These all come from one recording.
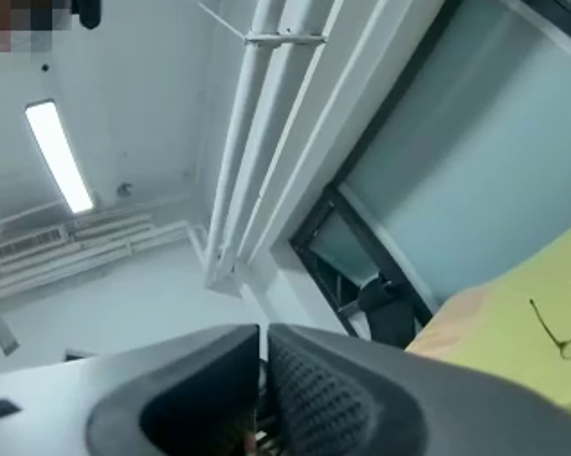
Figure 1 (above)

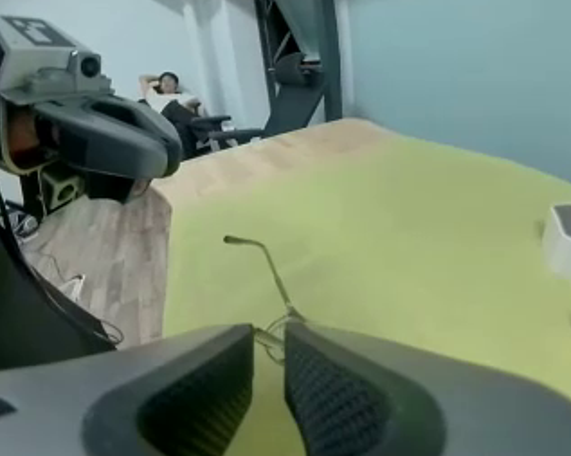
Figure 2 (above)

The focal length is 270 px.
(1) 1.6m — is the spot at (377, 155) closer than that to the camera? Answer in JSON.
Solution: {"estimate": true}
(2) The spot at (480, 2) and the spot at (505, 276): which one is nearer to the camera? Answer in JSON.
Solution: {"estimate": "spot at (505, 276)"}
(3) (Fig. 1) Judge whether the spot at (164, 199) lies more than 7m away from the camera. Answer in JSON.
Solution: {"estimate": false}
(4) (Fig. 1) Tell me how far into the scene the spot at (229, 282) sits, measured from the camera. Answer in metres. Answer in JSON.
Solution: {"estimate_m": 3.27}
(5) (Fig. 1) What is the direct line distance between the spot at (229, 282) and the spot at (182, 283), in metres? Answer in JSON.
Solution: {"estimate_m": 0.56}
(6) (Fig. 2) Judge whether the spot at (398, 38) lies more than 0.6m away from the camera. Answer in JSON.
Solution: {"estimate": true}
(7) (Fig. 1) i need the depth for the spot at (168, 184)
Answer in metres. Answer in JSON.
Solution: {"estimate_m": 3.19}
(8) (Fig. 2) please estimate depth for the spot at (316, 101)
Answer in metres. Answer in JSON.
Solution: {"estimate_m": 1.22}
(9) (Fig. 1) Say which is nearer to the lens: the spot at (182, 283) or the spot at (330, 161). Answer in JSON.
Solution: {"estimate": "spot at (330, 161)"}
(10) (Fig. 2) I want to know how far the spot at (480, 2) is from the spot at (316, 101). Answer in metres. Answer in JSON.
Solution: {"estimate_m": 0.80}
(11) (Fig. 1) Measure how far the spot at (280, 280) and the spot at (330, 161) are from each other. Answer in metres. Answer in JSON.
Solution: {"estimate_m": 1.37}
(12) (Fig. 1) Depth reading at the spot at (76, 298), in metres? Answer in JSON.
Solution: {"estimate_m": 2.53}
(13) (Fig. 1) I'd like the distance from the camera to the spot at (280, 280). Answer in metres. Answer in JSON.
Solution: {"estimate_m": 2.64}
